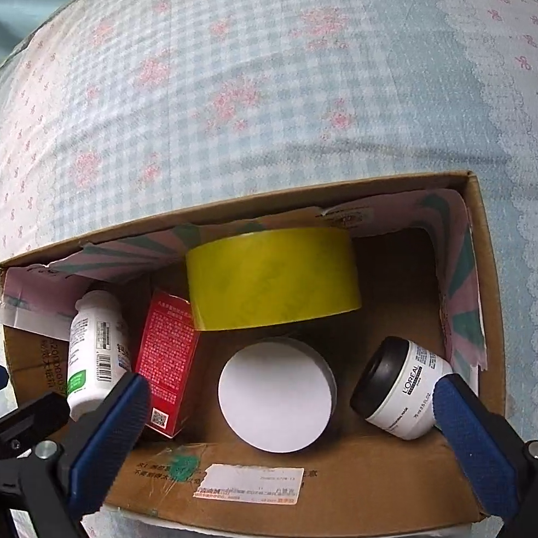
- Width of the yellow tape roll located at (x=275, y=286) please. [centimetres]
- roughly 4.2 cm
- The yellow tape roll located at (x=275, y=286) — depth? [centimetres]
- roughly 14.8 cm
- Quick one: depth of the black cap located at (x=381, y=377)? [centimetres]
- roughly 17.1 cm
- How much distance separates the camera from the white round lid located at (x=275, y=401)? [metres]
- roughly 0.179 m
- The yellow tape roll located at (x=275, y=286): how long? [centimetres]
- roughly 8.7 cm
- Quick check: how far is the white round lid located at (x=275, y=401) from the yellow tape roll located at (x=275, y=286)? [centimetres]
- roughly 7.2 cm
